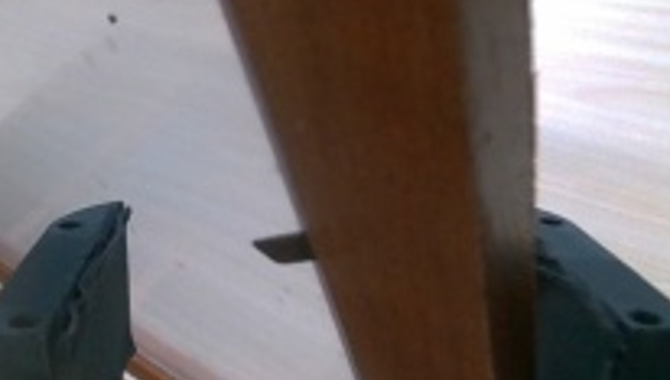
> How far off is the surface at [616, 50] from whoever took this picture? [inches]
Around 12.9 inches
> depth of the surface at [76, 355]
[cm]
Around 7.0 centimetres
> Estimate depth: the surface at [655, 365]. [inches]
Around 2.9 inches
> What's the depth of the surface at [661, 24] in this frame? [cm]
Around 33.2 centimetres
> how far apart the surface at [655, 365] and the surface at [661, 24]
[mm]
Around 294 millimetres
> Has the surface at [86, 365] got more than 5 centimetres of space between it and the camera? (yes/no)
Yes
